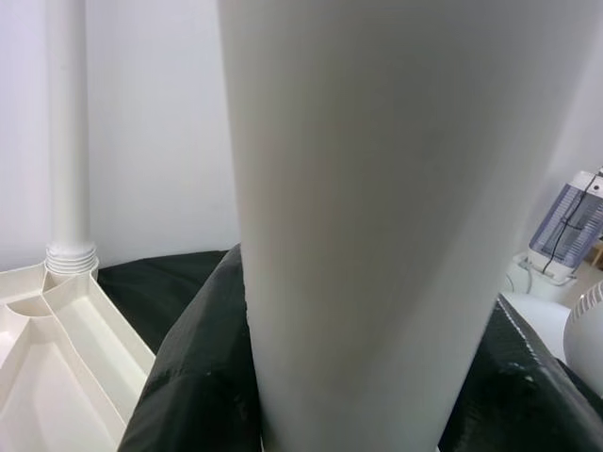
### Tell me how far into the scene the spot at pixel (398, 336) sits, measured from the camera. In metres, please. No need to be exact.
0.06 m

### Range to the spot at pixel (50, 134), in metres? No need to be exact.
0.42 m

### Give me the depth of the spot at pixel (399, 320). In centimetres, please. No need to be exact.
6 cm

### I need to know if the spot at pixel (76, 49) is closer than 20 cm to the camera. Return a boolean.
false

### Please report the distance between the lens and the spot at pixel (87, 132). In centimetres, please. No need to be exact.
44 cm

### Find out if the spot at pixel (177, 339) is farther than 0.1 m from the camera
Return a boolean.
false

